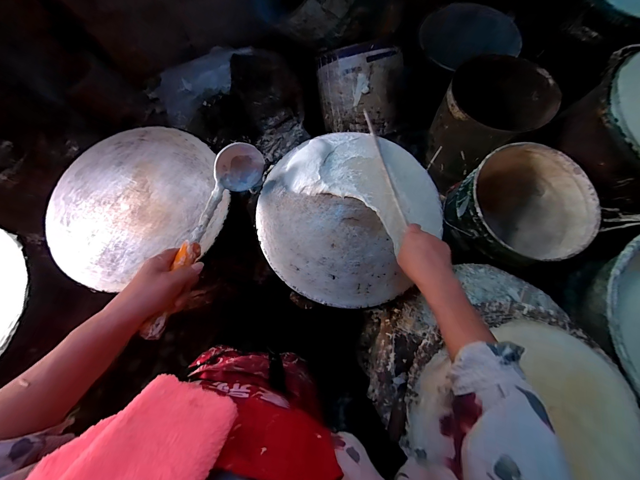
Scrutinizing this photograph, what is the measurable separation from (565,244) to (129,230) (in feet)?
3.219

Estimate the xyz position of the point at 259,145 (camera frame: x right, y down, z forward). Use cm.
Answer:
(-18.4, -28.9, 84.9)

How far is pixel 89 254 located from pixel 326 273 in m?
0.466

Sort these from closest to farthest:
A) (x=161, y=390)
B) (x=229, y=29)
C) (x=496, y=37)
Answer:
(x=161, y=390), (x=229, y=29), (x=496, y=37)

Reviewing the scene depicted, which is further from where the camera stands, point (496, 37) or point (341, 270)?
point (496, 37)

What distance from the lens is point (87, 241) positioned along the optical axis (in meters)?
0.555

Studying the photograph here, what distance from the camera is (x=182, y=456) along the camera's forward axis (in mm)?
187

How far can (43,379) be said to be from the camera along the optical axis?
28.5 cm

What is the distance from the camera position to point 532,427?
267mm

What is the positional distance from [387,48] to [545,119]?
456 millimetres

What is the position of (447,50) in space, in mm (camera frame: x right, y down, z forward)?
(466, -692, 1017)

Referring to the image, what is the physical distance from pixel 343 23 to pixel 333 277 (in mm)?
631

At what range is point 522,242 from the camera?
83.5 cm

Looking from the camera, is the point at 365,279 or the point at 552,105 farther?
the point at 552,105

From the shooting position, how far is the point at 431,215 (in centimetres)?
56.6

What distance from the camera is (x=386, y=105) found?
810 millimetres

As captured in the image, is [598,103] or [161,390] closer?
[161,390]

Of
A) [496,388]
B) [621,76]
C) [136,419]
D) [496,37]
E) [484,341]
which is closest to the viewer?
[136,419]

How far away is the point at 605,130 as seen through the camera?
63.6 cm

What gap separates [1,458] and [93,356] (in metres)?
0.094

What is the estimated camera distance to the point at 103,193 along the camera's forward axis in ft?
1.906

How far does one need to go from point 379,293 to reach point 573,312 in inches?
22.47

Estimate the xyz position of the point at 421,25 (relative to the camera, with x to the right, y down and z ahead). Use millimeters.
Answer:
(344, -727, 947)
